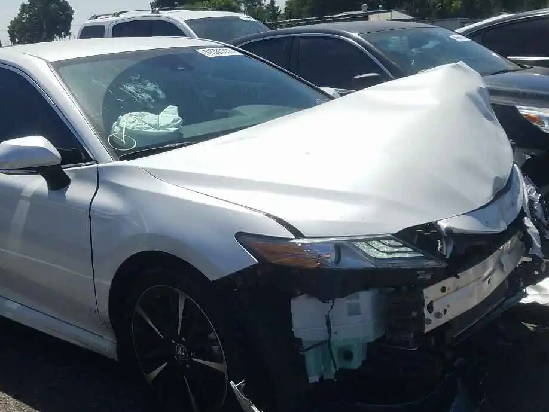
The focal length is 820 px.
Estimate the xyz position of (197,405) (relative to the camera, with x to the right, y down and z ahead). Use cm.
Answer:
(-32, 83, 335)

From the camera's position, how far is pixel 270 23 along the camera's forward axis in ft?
59.4

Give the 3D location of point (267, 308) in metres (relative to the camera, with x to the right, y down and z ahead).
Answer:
(-0.02, 0.36, 2.90)

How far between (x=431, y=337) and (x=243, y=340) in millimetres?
678

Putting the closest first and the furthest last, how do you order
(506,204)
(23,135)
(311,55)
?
(506,204)
(23,135)
(311,55)

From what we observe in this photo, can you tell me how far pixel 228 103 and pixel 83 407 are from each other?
168 centimetres

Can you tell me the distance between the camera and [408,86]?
4.10 metres

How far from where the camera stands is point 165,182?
11.0 ft

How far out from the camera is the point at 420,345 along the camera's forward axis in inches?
113

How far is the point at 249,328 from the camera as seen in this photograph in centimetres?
294

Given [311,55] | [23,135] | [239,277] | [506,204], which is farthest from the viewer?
[311,55]

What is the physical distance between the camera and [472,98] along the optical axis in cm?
409

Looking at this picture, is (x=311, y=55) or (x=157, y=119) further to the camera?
(x=311, y=55)

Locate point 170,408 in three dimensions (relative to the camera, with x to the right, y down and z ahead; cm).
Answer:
(-45, 87, 348)

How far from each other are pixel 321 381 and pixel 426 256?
58cm

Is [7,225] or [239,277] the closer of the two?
[239,277]

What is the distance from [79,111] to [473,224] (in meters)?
1.87

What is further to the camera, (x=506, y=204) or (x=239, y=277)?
(x=506, y=204)

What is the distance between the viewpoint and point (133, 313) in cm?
343

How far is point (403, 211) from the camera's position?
2983 millimetres

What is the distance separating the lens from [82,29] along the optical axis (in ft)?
44.3

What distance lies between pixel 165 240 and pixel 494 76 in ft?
14.7

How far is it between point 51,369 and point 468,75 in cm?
270
